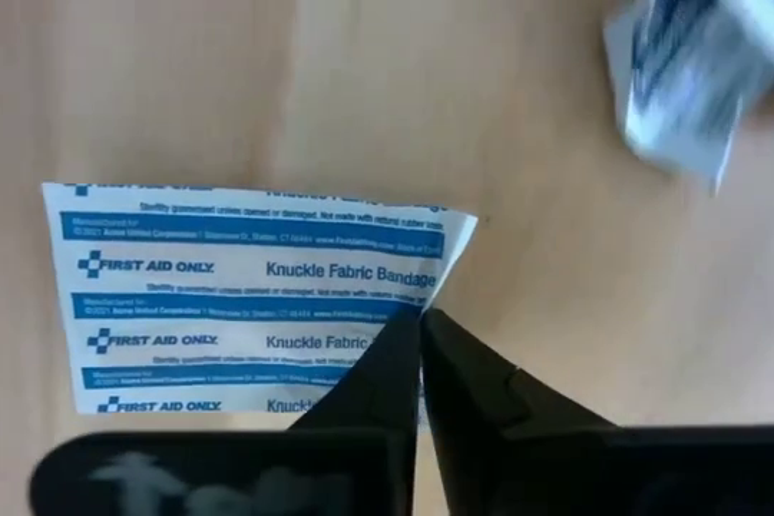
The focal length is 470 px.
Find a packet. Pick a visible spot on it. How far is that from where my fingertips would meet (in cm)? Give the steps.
Where the fingertips would meet: pixel (428, 338), depth ≈ 10.9 cm
Packet: pixel (215, 293), depth ≈ 9.6 cm
Forward = object depth - fingertip depth = 9.6 - 10.9 = -1.3 cm
Right of the fingertips ≈ -4.5 cm
Down from the fingertips ≈ -1.1 cm
Distance = √(forward² + right² + down²) = √((-1.3)² + (-4.5)² + (-1.1)²) = 4.8 cm
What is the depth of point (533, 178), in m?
0.097
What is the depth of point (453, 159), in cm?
9.5
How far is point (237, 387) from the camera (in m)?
0.104
